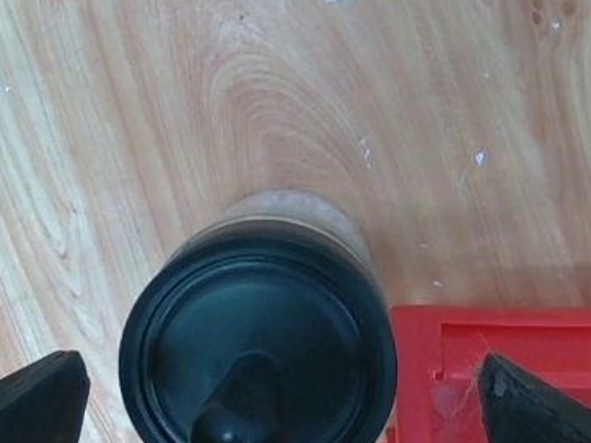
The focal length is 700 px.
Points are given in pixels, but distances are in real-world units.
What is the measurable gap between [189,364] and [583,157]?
16.9 centimetres

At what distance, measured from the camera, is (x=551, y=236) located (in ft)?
0.831

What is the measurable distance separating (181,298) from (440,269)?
132 millimetres

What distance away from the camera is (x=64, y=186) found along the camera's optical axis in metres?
0.259

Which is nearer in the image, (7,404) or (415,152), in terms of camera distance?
(7,404)

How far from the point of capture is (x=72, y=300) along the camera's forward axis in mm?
265

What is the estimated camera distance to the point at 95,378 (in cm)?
26.8

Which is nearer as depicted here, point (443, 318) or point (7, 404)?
point (7, 404)

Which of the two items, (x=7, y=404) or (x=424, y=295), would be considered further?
(x=424, y=295)

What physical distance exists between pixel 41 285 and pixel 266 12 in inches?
5.13

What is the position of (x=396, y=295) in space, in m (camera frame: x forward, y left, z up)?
(0.259, -0.038, -0.028)

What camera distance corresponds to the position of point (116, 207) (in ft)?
0.852

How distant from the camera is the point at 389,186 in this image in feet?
0.834

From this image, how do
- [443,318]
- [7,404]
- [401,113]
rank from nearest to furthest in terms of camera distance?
[7,404] → [443,318] → [401,113]

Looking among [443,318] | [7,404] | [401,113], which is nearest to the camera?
[7,404]

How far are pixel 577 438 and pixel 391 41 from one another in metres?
0.182

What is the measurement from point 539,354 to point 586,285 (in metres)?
0.051

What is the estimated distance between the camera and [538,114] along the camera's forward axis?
249 mm

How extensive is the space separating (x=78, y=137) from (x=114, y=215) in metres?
0.031

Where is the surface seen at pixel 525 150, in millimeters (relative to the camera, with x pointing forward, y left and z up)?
(250, -82, 25)

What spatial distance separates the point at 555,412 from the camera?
102mm

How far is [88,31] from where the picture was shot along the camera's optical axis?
253 millimetres

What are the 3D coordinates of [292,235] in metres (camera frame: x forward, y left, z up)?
(0.153, 0.001, -0.003)
